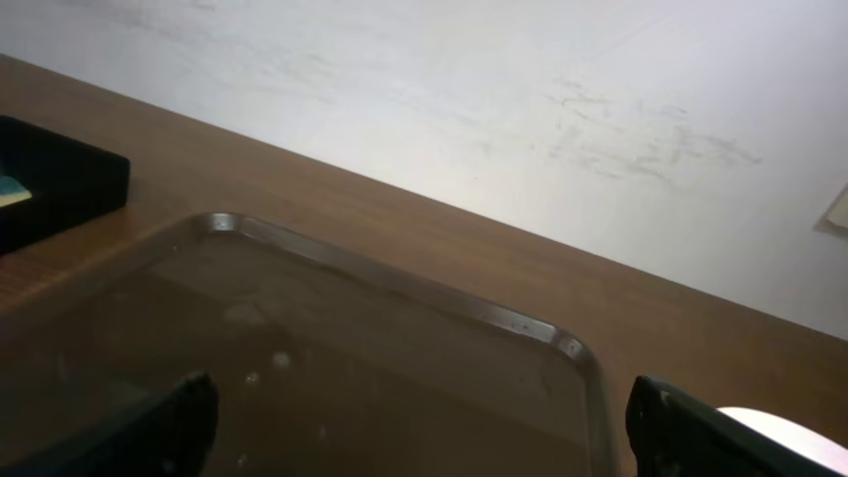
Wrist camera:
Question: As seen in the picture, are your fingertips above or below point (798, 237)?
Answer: below

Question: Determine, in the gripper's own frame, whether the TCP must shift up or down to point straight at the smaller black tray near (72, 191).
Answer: down

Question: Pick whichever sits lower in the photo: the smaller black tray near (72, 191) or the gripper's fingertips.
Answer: the gripper's fingertips

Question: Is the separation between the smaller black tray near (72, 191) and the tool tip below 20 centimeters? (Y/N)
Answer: N

